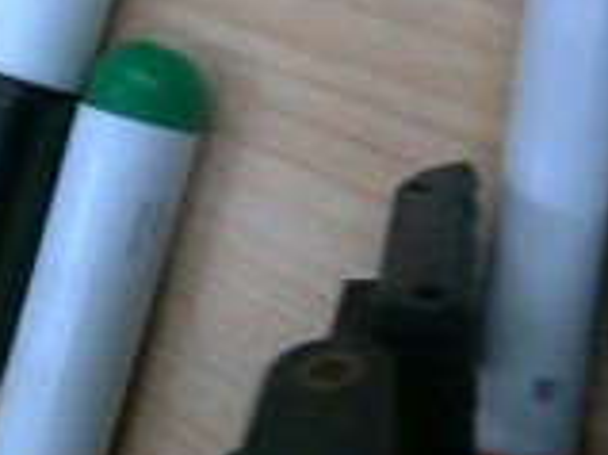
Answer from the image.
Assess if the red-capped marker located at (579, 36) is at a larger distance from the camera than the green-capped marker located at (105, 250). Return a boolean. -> False
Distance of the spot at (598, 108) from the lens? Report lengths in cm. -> Looks like 7.9 centimeters.
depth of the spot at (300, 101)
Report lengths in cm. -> Around 11.8 centimeters.
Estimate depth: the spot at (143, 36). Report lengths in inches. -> The camera is 4.8 inches from the spot at (143, 36).
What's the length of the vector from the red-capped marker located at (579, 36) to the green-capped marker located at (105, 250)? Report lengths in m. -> They're about 0.065 meters apart.
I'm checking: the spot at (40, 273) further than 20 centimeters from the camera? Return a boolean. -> False
